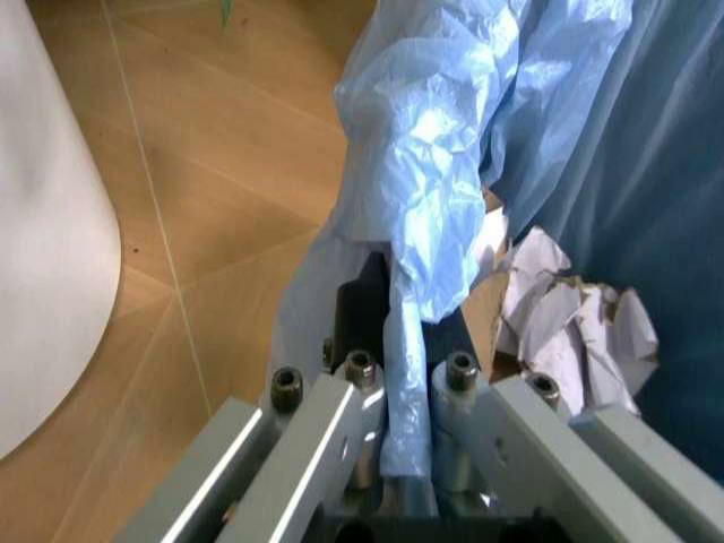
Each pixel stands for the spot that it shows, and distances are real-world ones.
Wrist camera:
The distance from point [170, 263] to point [131, 238] is 2.1 inches.
The distance from the camera to point [170, 263] is 17.8 inches.
Point [720, 138] is at a depth of 6.5 inches.
Point [35, 451] lies at a distance from point [720, 138] of about 21.5 inches.
Point [61, 355] lies at roughly 13.3 inches from the camera.
The distance between the lens and point [714, 246] is 6.9 inches.
Between point [76, 298] and point [131, 238], the greater distance from the camera belongs to point [131, 238].
From the viewpoint of this photo, point [35, 451] is 14.0 inches away.
